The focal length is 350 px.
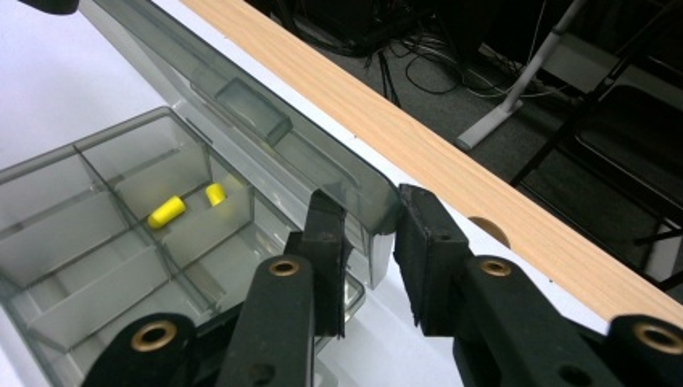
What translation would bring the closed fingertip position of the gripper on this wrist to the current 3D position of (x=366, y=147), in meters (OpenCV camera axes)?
(0.015, -0.049, 0.213)

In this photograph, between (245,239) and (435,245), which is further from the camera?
(245,239)

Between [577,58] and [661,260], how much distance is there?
751mm

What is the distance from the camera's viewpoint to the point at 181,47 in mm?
97

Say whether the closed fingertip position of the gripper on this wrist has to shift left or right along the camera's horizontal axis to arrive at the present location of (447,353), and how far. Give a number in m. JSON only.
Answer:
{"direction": "right", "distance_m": 0.059}

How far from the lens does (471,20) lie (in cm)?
141.5

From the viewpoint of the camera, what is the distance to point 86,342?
18.9 cm

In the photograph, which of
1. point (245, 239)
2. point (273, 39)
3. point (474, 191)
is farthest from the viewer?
point (273, 39)

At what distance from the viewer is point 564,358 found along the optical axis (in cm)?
4.8

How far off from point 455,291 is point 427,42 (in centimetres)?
194.4

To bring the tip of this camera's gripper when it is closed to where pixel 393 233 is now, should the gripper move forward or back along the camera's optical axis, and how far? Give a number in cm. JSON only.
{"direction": "back", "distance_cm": 1.8}

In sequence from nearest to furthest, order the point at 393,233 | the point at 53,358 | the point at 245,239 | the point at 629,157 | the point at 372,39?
the point at 393,233
the point at 53,358
the point at 245,239
the point at 629,157
the point at 372,39

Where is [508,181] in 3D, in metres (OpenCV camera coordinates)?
(0.622, -0.043, 1.297)

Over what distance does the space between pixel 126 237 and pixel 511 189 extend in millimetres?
344

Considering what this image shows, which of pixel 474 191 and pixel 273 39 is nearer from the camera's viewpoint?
pixel 474 191

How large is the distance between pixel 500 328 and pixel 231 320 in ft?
0.155

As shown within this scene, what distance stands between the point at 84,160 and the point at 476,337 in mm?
240

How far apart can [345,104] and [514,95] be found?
131.8cm

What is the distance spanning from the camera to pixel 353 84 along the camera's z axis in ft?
1.379

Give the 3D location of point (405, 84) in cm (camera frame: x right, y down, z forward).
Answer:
(28.4, -47.9, 154.8)

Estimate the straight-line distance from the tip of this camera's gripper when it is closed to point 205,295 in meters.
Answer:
0.145

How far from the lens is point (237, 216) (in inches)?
9.24

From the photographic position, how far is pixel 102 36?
0.353 metres

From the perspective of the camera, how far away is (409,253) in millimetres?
86

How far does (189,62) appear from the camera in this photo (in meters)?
0.096

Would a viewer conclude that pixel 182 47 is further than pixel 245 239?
No

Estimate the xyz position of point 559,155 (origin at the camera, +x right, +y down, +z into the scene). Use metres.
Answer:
(0.910, -0.155, 1.447)
